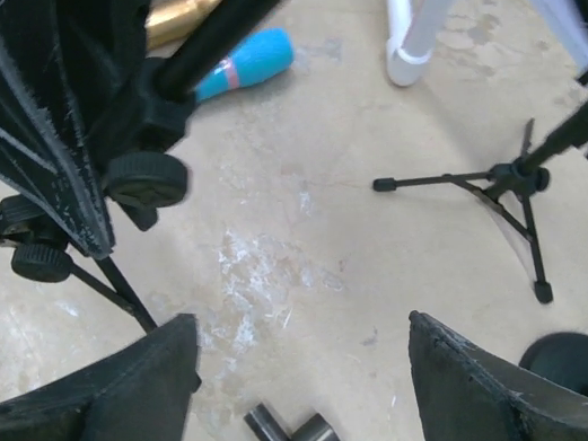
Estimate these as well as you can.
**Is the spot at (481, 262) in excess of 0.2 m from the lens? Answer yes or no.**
Yes.

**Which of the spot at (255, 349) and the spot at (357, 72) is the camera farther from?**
The spot at (357, 72).

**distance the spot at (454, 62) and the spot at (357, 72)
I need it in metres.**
About 0.110 m.

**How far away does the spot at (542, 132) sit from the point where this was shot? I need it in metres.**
About 0.509 m.

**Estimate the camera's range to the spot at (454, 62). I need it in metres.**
About 0.528 m.

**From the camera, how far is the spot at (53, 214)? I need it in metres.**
About 0.176 m.

